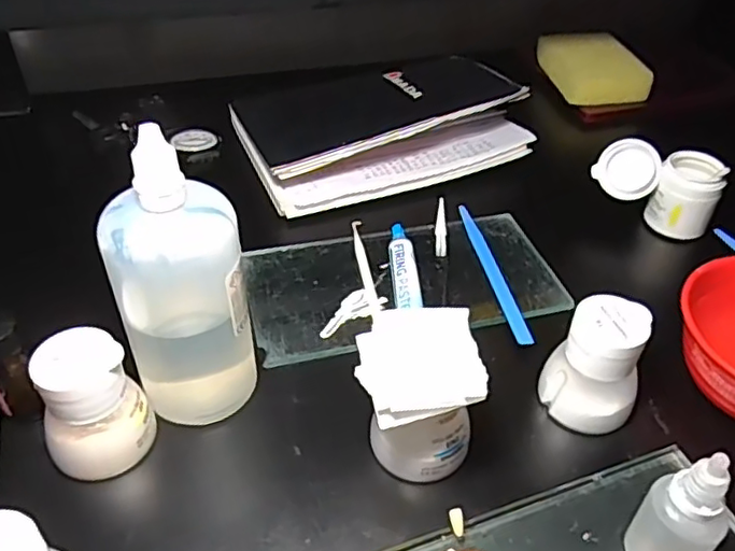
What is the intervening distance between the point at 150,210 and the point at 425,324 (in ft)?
0.442

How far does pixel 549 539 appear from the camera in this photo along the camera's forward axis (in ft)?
0.979

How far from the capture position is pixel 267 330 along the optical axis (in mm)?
394

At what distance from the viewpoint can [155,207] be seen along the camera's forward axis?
278 millimetres

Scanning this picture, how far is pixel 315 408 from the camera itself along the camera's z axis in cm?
35.8

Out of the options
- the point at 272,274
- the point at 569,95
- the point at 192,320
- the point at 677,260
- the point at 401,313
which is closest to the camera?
the point at 401,313

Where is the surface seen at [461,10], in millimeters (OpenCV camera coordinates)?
(99, -281, 692)

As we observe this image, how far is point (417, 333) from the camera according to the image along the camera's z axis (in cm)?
31.0

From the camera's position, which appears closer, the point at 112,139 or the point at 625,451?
the point at 625,451

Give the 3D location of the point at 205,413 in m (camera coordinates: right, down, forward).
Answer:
(-0.087, 0.074, 0.354)

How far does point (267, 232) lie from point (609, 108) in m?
0.347

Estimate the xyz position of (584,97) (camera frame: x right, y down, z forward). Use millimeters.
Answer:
(200, -164, 598)

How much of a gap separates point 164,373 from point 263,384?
6.3 cm

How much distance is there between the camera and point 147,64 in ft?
2.058

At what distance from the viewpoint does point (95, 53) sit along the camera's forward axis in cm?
59.8

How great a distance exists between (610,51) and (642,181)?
8.84 inches

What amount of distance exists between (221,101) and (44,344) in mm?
326

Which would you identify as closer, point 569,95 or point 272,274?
point 272,274

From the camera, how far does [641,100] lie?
0.604 meters

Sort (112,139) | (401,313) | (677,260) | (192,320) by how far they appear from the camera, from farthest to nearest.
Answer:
1. (112,139)
2. (677,260)
3. (192,320)
4. (401,313)

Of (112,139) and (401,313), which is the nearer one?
(401,313)

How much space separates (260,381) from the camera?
0.370m
